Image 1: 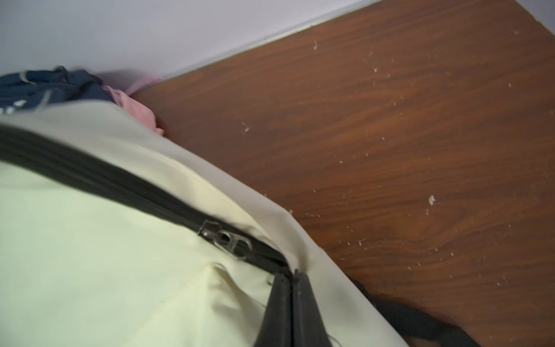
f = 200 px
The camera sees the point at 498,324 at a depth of 20.1 centimetres.
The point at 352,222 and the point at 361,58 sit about 28.5 centimetres from each other.
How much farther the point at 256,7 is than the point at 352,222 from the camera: 10.5 centimetres.
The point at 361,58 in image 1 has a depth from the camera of 37.2 centimetres.
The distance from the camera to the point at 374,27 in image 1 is 38.1 centimetres.
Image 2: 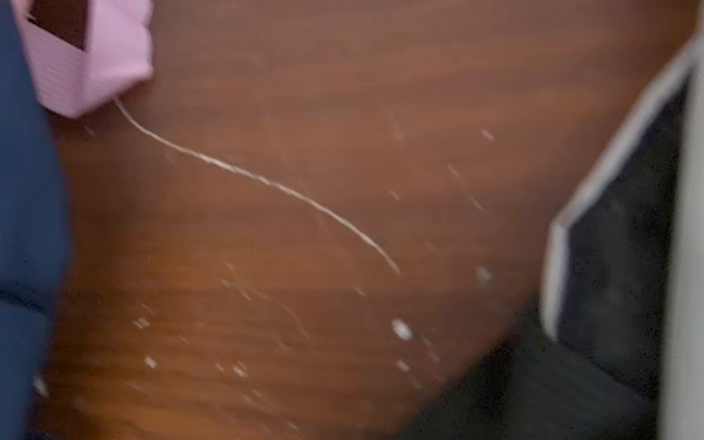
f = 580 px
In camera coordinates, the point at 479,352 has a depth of 21.1 centimetres.
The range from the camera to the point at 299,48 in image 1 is 42.1 centimetres.
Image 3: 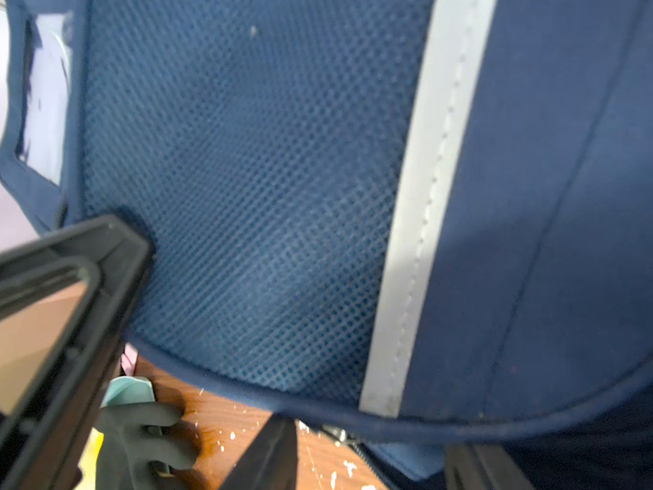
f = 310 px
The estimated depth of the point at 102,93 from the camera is 8.5 centimetres.
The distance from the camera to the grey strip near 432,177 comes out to 5.7 centimetres.
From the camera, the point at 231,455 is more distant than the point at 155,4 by 20.9 centimetres.
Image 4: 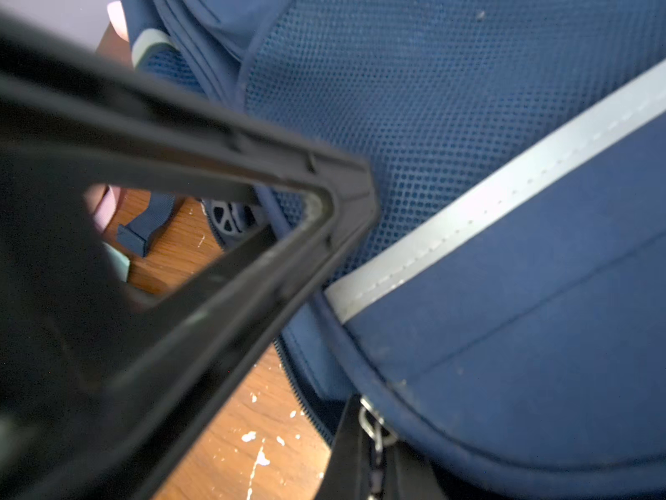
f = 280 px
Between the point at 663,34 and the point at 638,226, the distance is 5.5 centimetres.
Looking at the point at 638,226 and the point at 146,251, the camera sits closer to the point at 638,226.
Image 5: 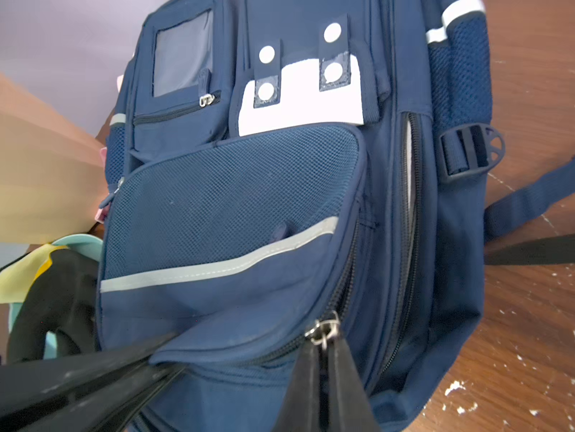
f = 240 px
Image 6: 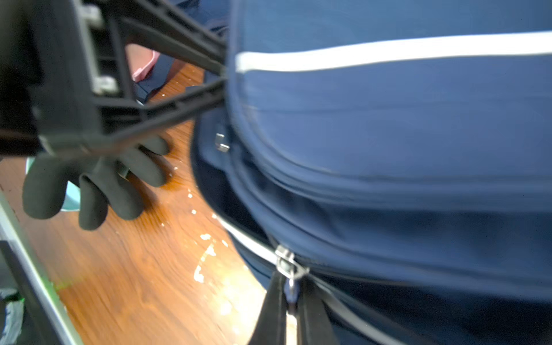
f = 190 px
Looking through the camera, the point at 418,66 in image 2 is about 25.6 centimetres away.
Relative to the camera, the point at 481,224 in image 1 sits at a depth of 24.4 centimetres.
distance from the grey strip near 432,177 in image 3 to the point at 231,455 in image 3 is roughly 30.7 centimetres
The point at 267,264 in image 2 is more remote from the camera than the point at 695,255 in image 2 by 5.3 centimetres.
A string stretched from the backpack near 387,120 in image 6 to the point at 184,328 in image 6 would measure 23.3 centimetres.
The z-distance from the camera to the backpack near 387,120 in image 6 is 6.8 centimetres.
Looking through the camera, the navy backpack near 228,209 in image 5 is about 16.0 centimetres away.
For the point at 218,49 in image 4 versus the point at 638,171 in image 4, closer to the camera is the point at 638,171 in image 4.
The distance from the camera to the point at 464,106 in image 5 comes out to 16.2 centimetres.
